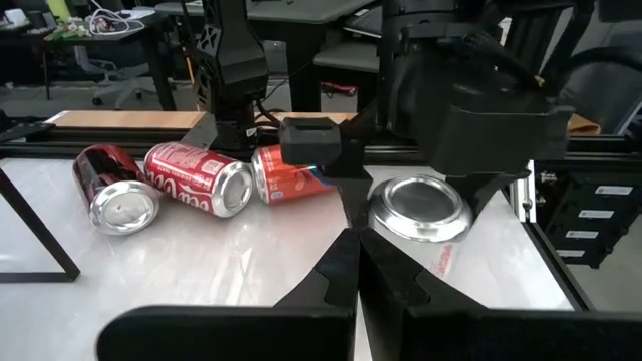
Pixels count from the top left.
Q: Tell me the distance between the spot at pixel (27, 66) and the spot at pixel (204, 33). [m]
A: 3.436 m
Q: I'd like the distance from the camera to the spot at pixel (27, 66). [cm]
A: 273.3 cm
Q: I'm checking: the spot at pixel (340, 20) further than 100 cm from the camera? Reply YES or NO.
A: NO
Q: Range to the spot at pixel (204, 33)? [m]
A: 0.387 m
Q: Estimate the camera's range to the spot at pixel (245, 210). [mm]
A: 389 mm
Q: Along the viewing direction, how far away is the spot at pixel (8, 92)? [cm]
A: 275.3 cm
